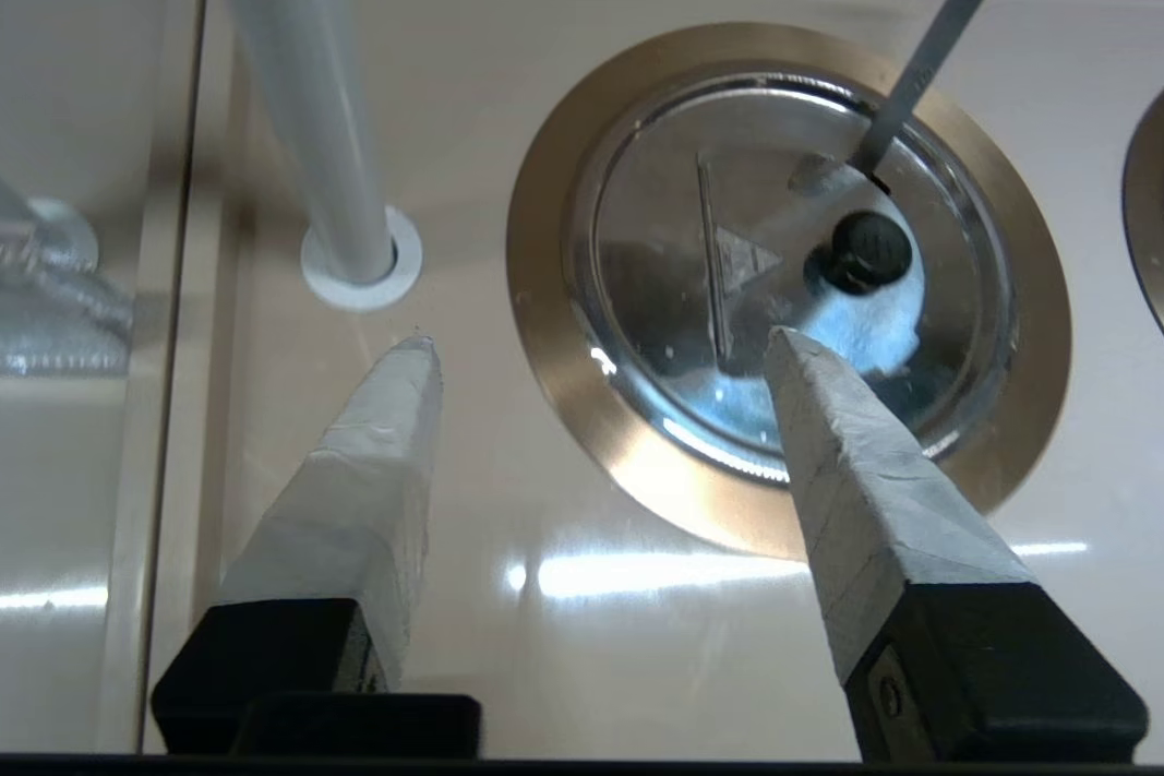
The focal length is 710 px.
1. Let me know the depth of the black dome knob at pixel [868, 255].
It's about 35.7 cm away.
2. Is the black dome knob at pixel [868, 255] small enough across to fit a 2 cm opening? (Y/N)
N
